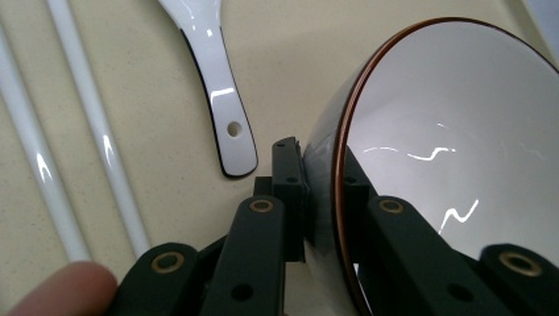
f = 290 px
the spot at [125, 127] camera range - 119 mm.
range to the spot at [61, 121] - 110 mm.
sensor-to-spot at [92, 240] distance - 106 mm.
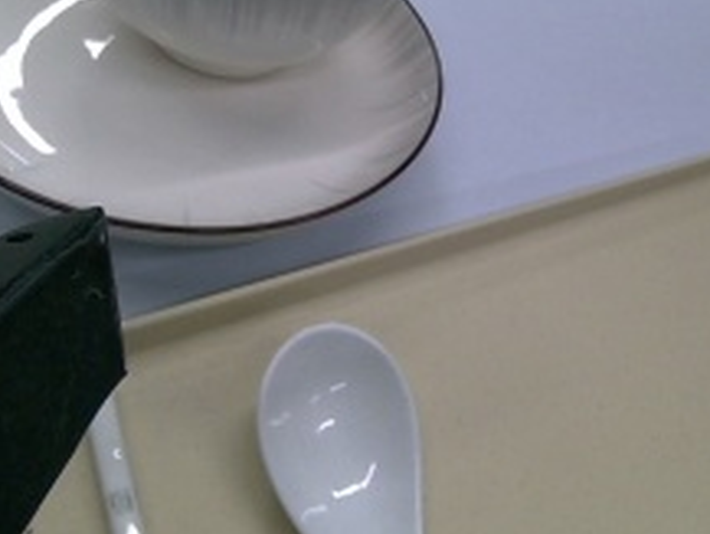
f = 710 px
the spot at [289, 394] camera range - 187 mm.
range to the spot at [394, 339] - 221 mm.
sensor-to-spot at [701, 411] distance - 236 mm.
